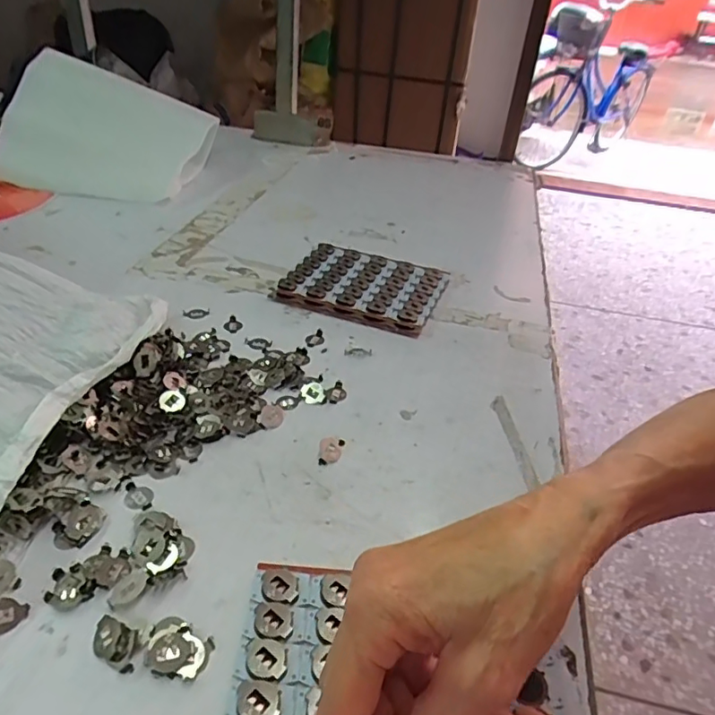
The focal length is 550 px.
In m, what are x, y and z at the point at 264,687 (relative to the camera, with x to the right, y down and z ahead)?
(-0.040, 0.144, 0.238)

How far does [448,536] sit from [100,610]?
0.582 feet

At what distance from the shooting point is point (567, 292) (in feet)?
7.61

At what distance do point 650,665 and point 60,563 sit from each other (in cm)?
115.4

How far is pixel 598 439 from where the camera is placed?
1555mm

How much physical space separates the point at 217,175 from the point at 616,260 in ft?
7.58

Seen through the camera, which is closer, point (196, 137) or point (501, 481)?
point (501, 481)

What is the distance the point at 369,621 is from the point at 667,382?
6.475 ft

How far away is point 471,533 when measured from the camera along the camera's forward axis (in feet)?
0.66

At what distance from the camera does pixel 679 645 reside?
42.78 inches

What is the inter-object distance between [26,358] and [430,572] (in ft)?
0.92

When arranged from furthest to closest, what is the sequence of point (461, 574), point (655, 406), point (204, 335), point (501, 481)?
point (655, 406)
point (204, 335)
point (501, 481)
point (461, 574)

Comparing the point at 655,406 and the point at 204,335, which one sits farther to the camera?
the point at 655,406

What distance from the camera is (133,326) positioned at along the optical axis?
404mm

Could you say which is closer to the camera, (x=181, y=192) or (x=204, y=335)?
(x=204, y=335)

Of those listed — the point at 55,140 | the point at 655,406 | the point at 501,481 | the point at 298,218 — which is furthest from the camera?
the point at 655,406

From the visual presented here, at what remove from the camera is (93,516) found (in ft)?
1.00

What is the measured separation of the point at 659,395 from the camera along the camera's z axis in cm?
179.1

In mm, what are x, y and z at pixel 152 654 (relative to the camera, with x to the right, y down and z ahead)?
(-93, 134, 247)

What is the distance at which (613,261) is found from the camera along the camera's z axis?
8.507 ft

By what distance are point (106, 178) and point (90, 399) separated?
1.704 ft

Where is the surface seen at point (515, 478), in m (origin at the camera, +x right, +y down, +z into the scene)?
(0.103, 0.079, 0.354)

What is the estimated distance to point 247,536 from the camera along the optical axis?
1.003 feet
